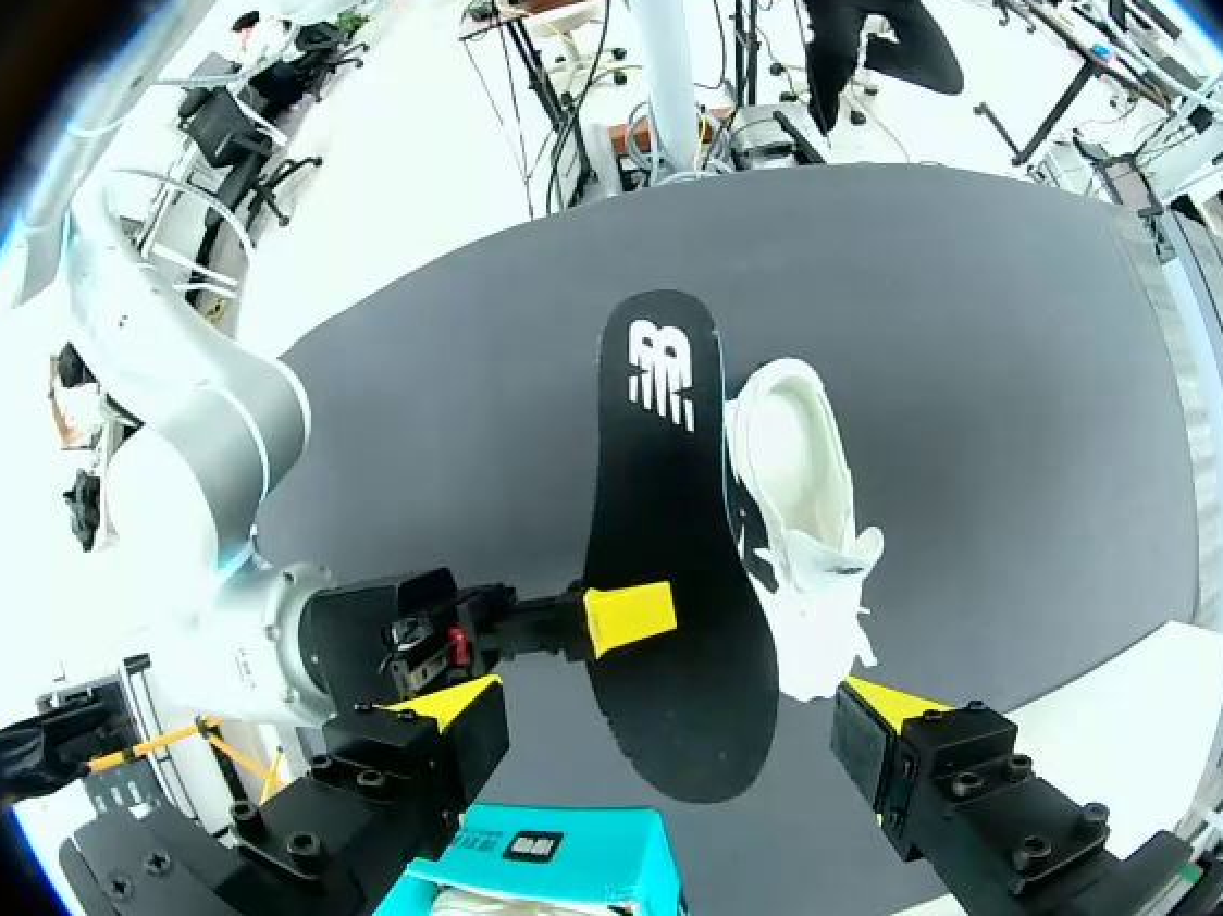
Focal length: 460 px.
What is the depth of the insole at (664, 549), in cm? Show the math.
Actual span ≈ 6.6 cm
Opposite edges: (586, 564), (731, 538)
Apparent span = √((731 - 586)² + (564 - 538)²) = 147 px
Distance = focal length · actual span / apparent span = 460 · 6.6 / 147 = 20.7 cm
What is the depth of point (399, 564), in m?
0.469
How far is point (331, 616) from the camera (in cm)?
16.0
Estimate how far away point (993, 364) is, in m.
0.398
